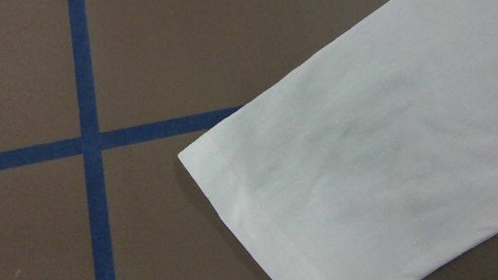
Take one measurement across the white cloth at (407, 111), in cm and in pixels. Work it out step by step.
True span ≈ 14.2 cm
Edges: (351, 30), (493, 234)
Span in pixels = sqrt((493 - 351)^2 + (234 - 30)^2) = 249 px
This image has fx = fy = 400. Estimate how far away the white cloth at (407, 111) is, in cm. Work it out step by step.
Depth = focal length * true span / span in pixels = 400 * 14.2 / 249 = 22.8 cm
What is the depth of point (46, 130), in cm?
22.3
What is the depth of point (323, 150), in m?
0.229
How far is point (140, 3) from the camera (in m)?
0.248
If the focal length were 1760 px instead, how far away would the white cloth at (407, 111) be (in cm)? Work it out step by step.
Depth = focal length * true span / span in pixels = 1760 * 14.2 / 249 = 100.4 cm
